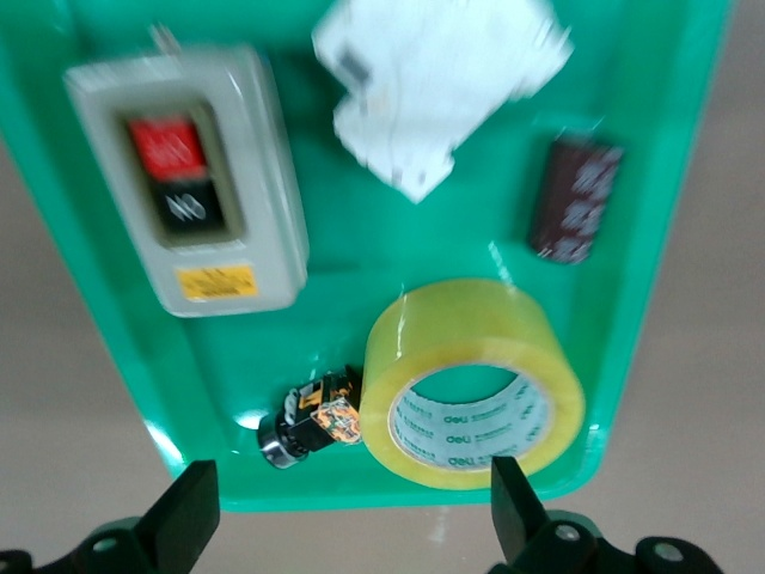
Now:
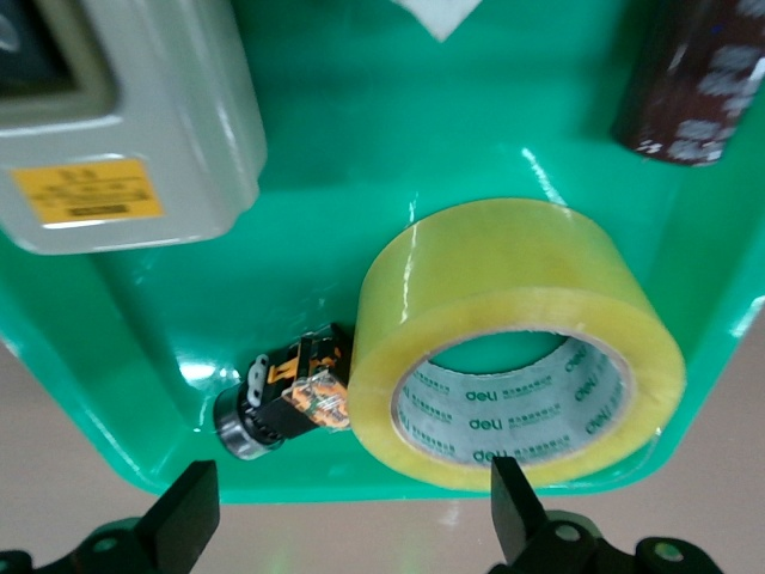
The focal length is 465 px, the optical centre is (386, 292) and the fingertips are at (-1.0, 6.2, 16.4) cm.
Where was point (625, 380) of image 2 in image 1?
[545, 399]
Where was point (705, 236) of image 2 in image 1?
[593, 307]
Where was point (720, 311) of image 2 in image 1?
[607, 360]
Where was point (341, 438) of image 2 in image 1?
[350, 453]
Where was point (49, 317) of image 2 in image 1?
[151, 358]
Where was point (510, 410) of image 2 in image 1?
[477, 429]
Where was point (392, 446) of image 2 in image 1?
[390, 451]
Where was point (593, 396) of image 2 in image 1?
[531, 415]
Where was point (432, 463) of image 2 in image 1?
[418, 465]
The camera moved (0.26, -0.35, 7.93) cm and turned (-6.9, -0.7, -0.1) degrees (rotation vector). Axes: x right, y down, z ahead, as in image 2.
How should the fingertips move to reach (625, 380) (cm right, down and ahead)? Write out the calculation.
In image 1: (545, 399)
Lens distortion: small
Without the rotation = (545, 399) rotated by (6.9, 0.7, 0.1) degrees = (548, 342)
Parallax in x = 548 − 625 = -77 px
Pixels from centre = 548 − 386 = 162 px
Depth = (focal length × move right − pixels from centre × move ahead) / parallax = (465 × 0.26 − 162 × 7.93) / (-77) = (120.9 − 1284.66) / (-77) = -1163.76 / (-77) = 15.1 cm
Right of the camera = (x − centre x) × depth / focal length = (625 − 386) × 15.1 / 465 = 7.8 cm
Down from the camera = (y − centre y) × depth / focal length = (380 − 292) × 15.1 / 465 = 2.9 cm
From the fingertips = (right, down, depth) − fingertips = (7.8, 2.9, 15.1) − (-1.0, 6.2, 16.4) = (8.8, -3.3, -1.3) cm
Between the fingers? no
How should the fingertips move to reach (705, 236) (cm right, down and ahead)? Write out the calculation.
In image 1: (593, 307)
Lens distortion: small
Without the rotation = (593, 307) rotated by (6.9, 0.7, 0.1) degrees = (601, 251)
Parallax in x = 601 − 705 = -104 px
Pixels from centre = 601 − 386 = 215 px
Depth = (focal length × move right − pixels from centre × move ahead) / parallax = (465 × 0.26 − 215 × 7.93) / (-104) = (120.9 − 1704.95) / (-104) = -1584.05 / (-104) = 15.2 cm
Right of the camera ≈ 10.6 cm
Down from the camera ≈ -1.9 cm
From the fingertips = (right, down, depth) − fingertips = (10.6, -1.9, 15.2) − (-1.0, 6.2, 16.4) = (11.6, -8.1, -1.2) cm
Between the fingers? no
